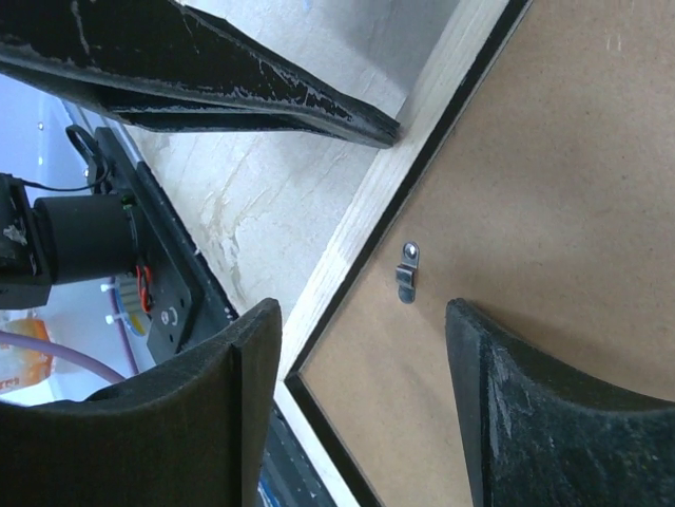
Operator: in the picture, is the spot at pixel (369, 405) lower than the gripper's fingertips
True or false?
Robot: true
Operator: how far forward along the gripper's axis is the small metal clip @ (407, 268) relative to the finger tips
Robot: about 2 centimeters
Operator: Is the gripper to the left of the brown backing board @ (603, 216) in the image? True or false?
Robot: true
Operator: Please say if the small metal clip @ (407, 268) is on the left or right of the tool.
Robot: right
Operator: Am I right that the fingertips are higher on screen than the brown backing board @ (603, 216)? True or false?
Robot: false
